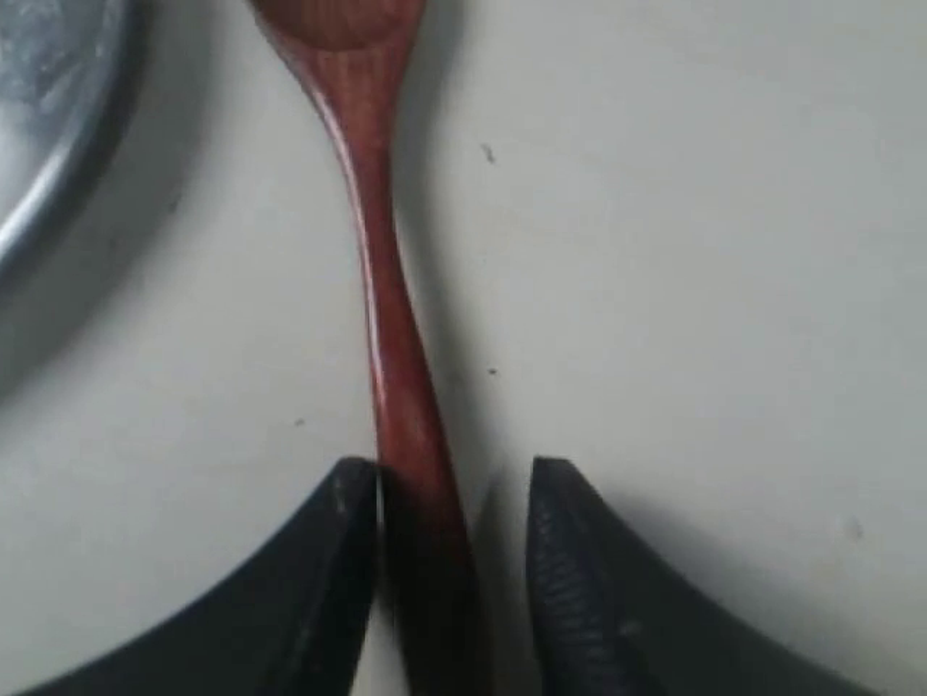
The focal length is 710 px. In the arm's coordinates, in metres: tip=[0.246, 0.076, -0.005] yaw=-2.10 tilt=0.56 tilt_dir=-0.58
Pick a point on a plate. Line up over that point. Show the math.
Plate: pixel (60, 44)
Spot straight below the gripper: (457, 508)
Offset right in the image ~ -0.081 m
Offset up in the image ~ 0.088 m
Image right, in the arm's axes = (cos(yaw), sin(yaw)) = (cos(-2.10), sin(-2.10)) = (-0.505, -0.863)
Image up, in the arm's axes = (-sin(yaw), cos(yaw)) = (0.863, -0.505)
Move = offset right * image right + offset up * image up = -0.081 * (-0.505, -0.863) + 0.088 * (0.863, -0.505) = (0.117, 0.025) m
Goal = tip + move = (0.246, 0.076) + (0.117, 0.025) = (0.363, 0.101) m
Distance to move = sqrt(0.117**2 + 0.025**2) = 0.120 m
Lined up before moving (within 0.02 m)? 0.120 >= 0.02, so no
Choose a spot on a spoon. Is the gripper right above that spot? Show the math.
Spoon: pixel (345, 50)
Spot straight below the gripper: (457, 508)
Offset right in the image ~ -0.024 m
Offset up in the image ~ 0.088 m
Image right, in the arm's axes = (cos(yaw), sin(yaw)) = (cos(-2.10), sin(-2.10)) = (-0.505, -0.863)
Image up, in the arm's axes = (-sin(yaw), cos(yaw)) = (0.863, -0.505)
Move = offset right * image right + offset up * image up = -0.024 * (-0.505, -0.863) + 0.088 * (0.863, -0.505) = (0.088, -0.024) m
Goal = tip + move = (0.246, 0.076) + (0.088, -0.024) = (0.334, 0.052) m
Distance to move = sqrt(0.088**2 + (-0.024)**2) = 0.091 m
Lined up (within 0.02 m)? 0.091 >= 0.02, so no
